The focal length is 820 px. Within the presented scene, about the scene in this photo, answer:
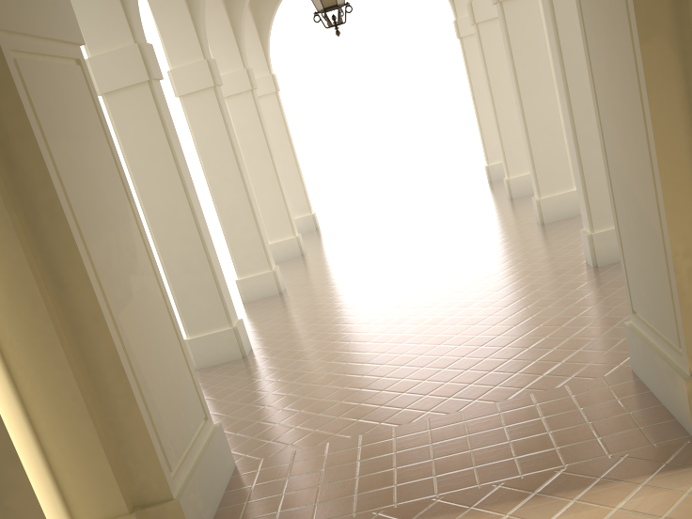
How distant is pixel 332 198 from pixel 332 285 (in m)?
15.8

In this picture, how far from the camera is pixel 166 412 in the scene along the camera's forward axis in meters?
6.00

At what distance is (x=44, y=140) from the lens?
5.39 m

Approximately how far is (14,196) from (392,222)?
14575 millimetres

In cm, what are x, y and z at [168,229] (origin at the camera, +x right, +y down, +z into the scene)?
(-223, -35, 1061)

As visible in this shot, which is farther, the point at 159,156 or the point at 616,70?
the point at 159,156

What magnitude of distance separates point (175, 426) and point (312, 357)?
3914 millimetres

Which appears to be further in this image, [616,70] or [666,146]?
[616,70]

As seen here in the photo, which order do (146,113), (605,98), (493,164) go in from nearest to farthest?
1. (605,98)
2. (146,113)
3. (493,164)

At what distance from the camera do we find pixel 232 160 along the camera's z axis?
14261 mm

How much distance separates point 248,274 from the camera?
14.6 meters

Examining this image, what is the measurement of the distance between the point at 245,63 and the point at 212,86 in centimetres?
394

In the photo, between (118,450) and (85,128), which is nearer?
(118,450)

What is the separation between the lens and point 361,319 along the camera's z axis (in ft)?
36.5

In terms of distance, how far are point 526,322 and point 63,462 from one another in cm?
522

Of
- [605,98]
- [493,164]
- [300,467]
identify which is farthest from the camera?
[493,164]

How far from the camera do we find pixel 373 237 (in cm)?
1805

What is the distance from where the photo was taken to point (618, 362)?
7024 mm

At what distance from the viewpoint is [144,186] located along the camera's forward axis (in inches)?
415

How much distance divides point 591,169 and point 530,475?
18.6 ft

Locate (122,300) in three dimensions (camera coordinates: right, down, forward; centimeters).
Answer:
(-156, 29, 581)

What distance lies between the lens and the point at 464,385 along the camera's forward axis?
7.52m

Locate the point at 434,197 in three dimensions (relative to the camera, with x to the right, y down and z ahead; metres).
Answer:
(2.31, -1.56, 21.81)
